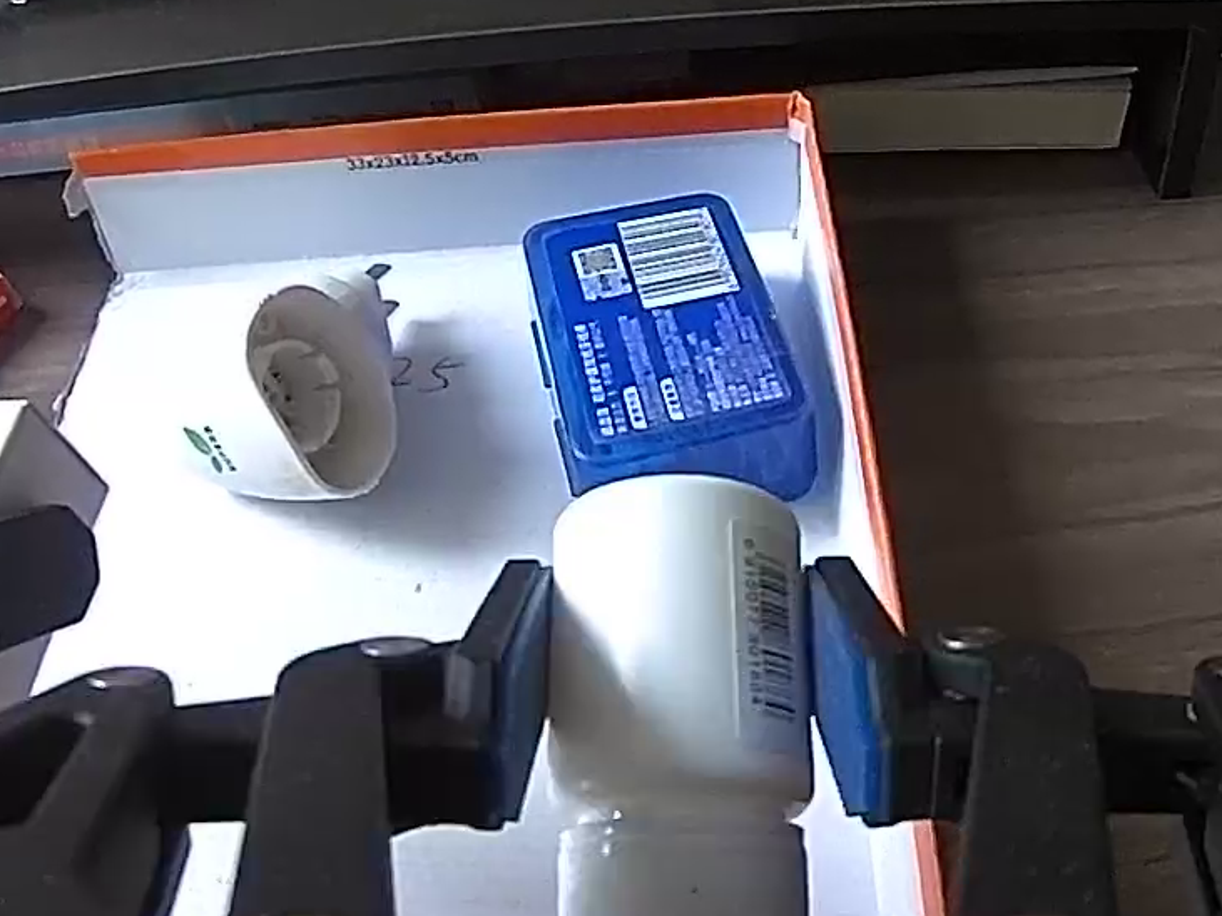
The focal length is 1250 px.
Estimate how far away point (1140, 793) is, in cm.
8.5
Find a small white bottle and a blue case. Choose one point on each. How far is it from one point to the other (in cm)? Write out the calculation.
Small white bottle: at (676, 579), depth ~ 12.8 cm
Blue case: at (666, 368), depth ~ 29.8 cm
Gap across the image ~ 1.1 cm
Depth gap = 29.8 - 12.8 = 17.0 cm
Straight-line distance = sqrt(gap across the image**2 + depth gap**2) = sqrt(1.1**2 + 17.0**2) = 17.0 cm
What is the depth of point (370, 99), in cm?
36.4
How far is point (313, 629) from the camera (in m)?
0.287
